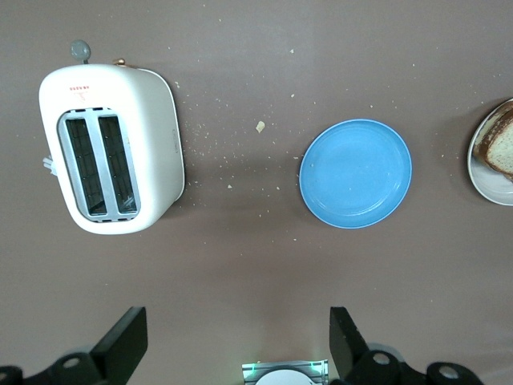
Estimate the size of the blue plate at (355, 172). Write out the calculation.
Physical size ≈ 19.7 cm
Edge pixels: (300, 174), (411, 174)
Size in pixels = 411 − 300 = 111 px
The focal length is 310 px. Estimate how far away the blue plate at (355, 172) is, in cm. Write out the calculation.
Distance = focal length × physical size ÷ size in pixels = 310 × 19.7 ÷ 111 = 55.0 cm
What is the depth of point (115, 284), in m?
0.641
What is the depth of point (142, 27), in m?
0.494
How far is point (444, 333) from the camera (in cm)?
67.8
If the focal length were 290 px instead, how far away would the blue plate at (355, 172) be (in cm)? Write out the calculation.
Distance = focal length × physical size ÷ size in pixels = 290 × 19.7 ÷ 111 = 51.5 cm
